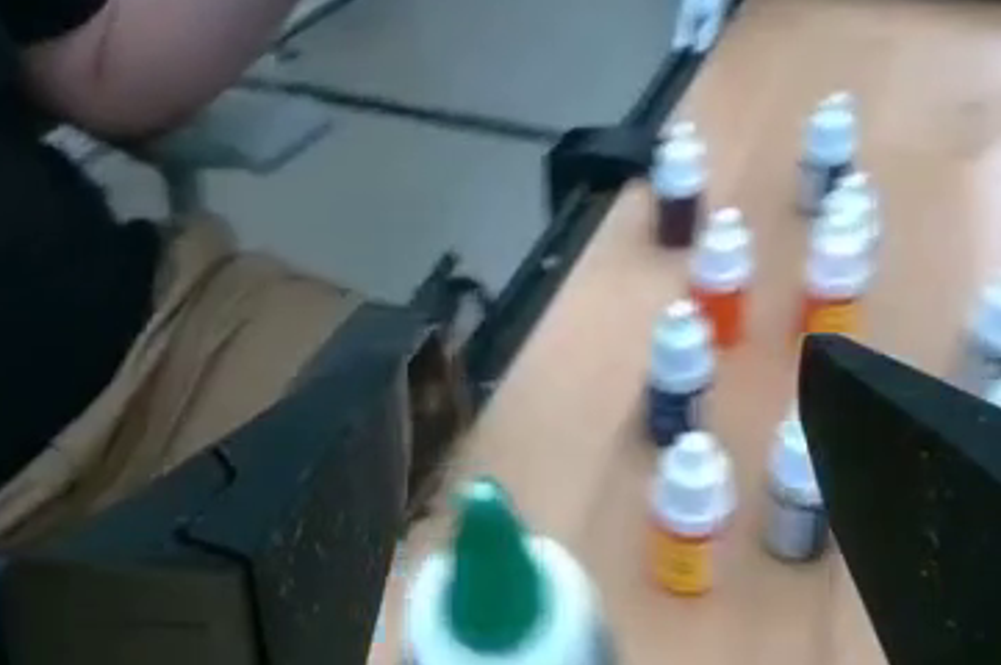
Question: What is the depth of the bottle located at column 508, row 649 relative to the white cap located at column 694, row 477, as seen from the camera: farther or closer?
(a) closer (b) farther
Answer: a

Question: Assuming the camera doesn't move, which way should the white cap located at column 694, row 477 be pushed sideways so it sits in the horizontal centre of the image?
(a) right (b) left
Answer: b

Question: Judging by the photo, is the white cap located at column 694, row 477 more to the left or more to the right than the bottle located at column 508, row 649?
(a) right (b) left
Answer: a

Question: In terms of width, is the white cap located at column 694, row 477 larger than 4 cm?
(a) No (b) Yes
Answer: a

